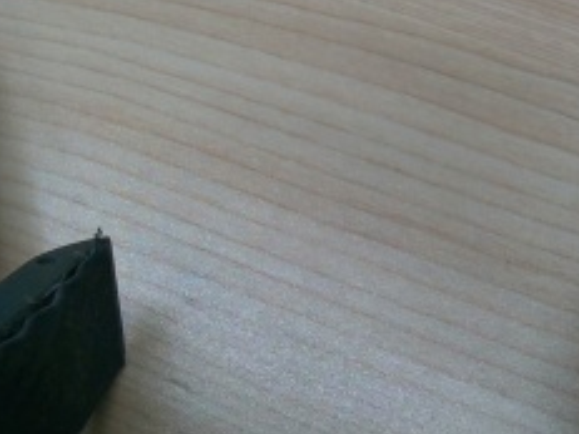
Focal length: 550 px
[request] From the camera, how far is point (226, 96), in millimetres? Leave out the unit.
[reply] 127
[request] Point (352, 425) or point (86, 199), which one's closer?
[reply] point (352, 425)
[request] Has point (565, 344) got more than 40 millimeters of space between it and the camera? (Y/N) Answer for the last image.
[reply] Y.
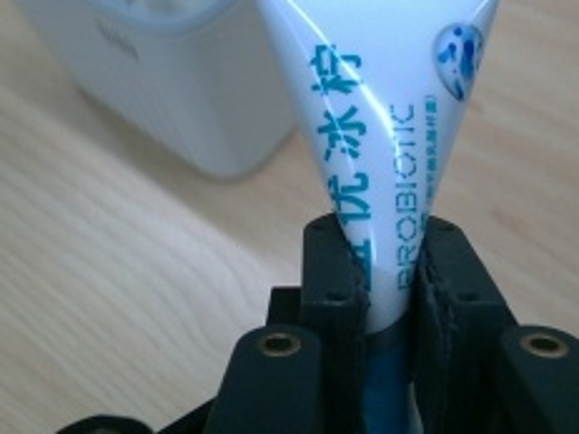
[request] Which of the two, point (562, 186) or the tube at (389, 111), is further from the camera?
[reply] point (562, 186)
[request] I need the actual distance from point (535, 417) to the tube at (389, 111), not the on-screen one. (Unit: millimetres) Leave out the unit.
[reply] 46
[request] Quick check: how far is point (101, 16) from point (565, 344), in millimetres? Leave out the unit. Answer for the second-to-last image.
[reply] 131
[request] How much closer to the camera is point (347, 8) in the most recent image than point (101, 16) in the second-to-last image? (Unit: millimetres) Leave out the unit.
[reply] 63
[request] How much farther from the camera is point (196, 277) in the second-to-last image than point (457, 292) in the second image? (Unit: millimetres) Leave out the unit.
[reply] 34
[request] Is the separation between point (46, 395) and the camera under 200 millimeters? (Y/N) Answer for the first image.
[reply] Y.
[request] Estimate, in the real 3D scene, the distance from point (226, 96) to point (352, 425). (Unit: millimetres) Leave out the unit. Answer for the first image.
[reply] 76
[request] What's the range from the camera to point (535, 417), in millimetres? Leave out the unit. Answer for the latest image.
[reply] 57
